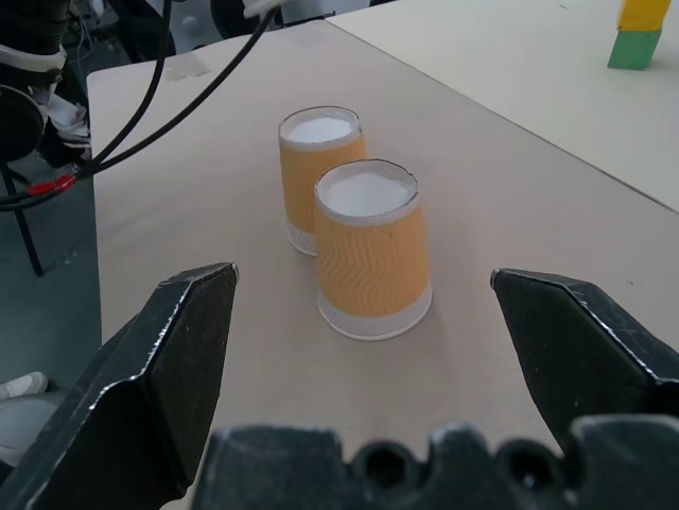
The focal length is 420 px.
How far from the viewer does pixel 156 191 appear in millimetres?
381

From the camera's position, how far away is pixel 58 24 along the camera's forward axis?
27.8cm

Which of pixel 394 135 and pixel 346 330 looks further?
pixel 394 135

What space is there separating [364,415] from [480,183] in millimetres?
215

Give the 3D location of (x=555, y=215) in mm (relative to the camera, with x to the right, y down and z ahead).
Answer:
(160, -27, 303)

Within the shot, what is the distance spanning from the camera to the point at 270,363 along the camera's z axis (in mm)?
239

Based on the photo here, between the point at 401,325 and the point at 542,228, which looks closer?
the point at 401,325

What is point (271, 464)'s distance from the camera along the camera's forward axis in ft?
0.156

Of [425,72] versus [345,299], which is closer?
[345,299]

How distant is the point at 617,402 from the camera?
0.206ft

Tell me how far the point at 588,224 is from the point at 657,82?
0.263 meters

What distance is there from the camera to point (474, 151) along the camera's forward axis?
377 millimetres

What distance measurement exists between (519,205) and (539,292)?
0.257 m

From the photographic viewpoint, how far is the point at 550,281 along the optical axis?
79 mm

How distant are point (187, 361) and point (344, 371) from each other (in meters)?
0.172

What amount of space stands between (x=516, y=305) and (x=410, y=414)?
0.135 m

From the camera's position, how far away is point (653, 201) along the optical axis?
30.3cm

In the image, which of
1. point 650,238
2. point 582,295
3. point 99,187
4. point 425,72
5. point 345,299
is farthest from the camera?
point 425,72

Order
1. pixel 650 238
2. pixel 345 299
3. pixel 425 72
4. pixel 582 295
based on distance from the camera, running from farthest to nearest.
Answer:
pixel 425 72 > pixel 650 238 > pixel 345 299 > pixel 582 295

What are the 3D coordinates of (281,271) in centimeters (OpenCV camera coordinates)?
(-3.7, 1.3, 29.1)

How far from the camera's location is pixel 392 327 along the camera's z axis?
24.0cm

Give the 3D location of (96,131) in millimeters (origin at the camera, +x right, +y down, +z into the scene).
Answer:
(-274, -140, 478)

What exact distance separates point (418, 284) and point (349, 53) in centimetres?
47.6
